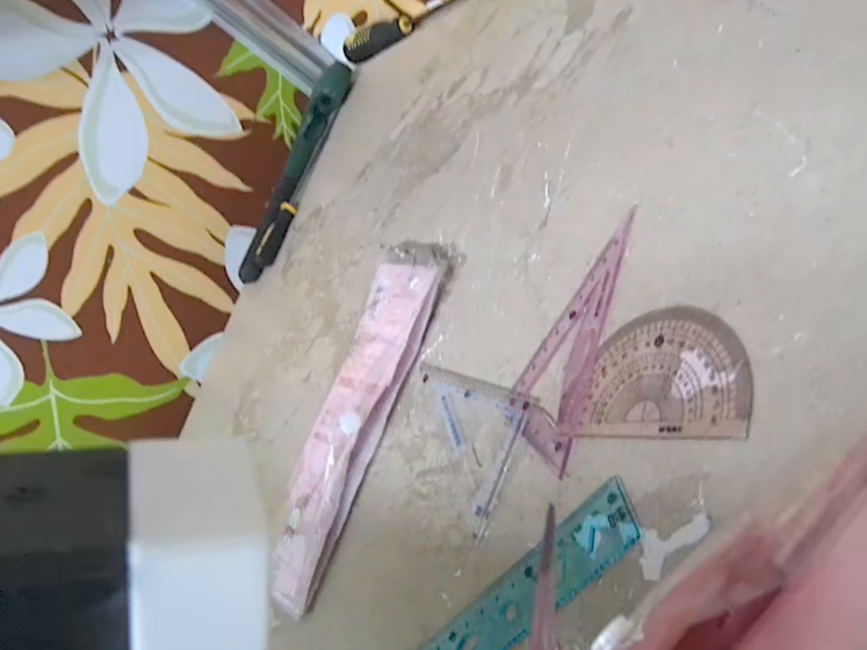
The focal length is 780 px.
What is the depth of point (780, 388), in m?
0.286
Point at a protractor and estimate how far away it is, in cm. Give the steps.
Position in the image: (669, 387)
Opposite edges: (666, 308), (666, 438)
Apparent size = 438 - 308 = 130 px
Real size ≈ 5.6 cm
Distance = focal length · real size / apparent size = 780 · 5.6 / 130 = 33.6 cm
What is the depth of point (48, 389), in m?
0.705
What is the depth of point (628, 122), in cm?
41.7
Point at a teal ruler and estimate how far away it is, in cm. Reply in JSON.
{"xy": [599, 532], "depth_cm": 31.9}
